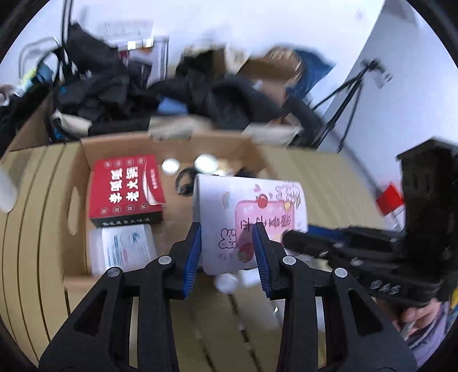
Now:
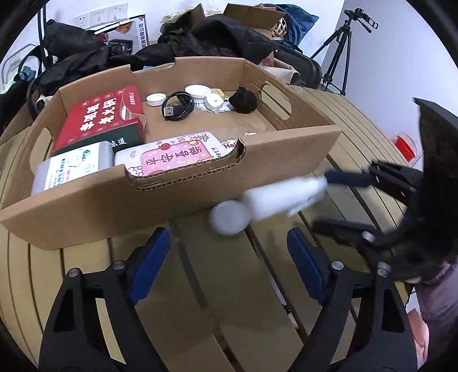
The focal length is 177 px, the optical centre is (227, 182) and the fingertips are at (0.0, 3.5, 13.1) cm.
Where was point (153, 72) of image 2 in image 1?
[168, 142]
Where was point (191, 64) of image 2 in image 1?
[204, 139]
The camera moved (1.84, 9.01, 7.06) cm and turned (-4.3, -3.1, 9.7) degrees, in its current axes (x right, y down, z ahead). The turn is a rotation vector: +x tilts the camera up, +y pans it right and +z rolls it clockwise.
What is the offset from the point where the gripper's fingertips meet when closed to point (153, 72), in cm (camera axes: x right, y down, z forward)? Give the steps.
Match in image 1: (168, 142)
Lens distortion: too large to triangulate
Depth by eye ~ 20.2 cm
Right of the camera ~ -10.7 cm
Down from the camera ~ -15.8 cm
Offset = (right, down, depth) - fingertips = (-10.7, -15.8, 20.2) - (0.0, 3.5, 13.1) = (-10.7, -19.3, 7.1) cm
Between the fingers? no
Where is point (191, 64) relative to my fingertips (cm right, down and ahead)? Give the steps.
Match in image 1: (204, 139)
Lens distortion: too large to triangulate
Depth by eye ~ 22.0 cm
Right of the camera ~ -5.4 cm
Down from the camera ~ -17.8 cm
Offset = (right, down, depth) - fingertips = (-5.4, -17.8, 22.0) - (0.0, 3.5, 13.1) = (-5.4, -21.3, 8.9) cm
Between the fingers? no
